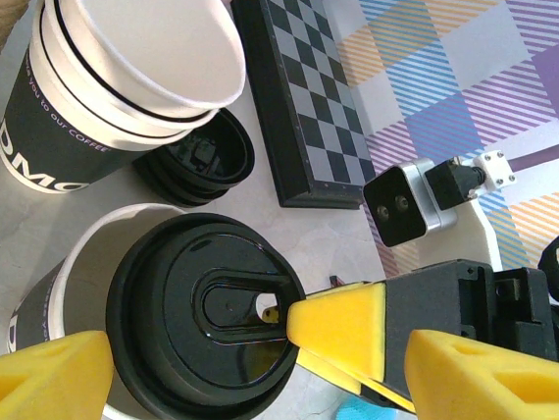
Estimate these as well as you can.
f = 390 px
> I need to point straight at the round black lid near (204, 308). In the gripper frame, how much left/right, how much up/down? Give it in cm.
Left 1.9 cm, down 2.4 cm.
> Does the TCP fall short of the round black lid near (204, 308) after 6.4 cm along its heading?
No.
